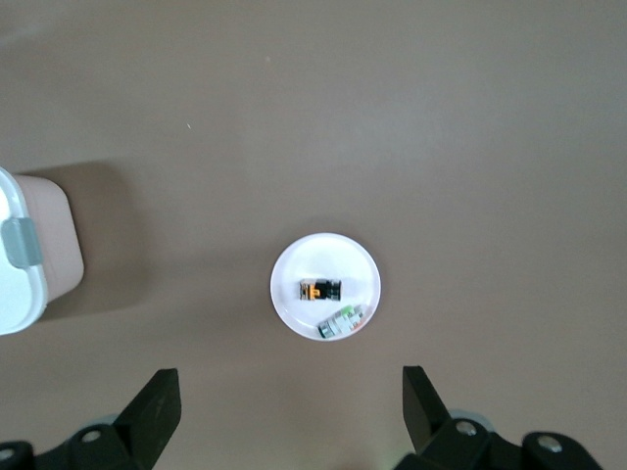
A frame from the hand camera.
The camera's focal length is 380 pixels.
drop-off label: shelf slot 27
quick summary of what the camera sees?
A round white dish holding two small parts sits on a plain grey-brown surface, with a pale lidded container at the left and black gripper fingers along the bottom edge.
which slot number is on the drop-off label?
The label says slot 27.
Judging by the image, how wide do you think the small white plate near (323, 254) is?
186 mm
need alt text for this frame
Two small components on a white dish, seen from above by a gripper camera.
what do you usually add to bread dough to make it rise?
Yeast
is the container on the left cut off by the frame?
Yes, it's partly out of frame.
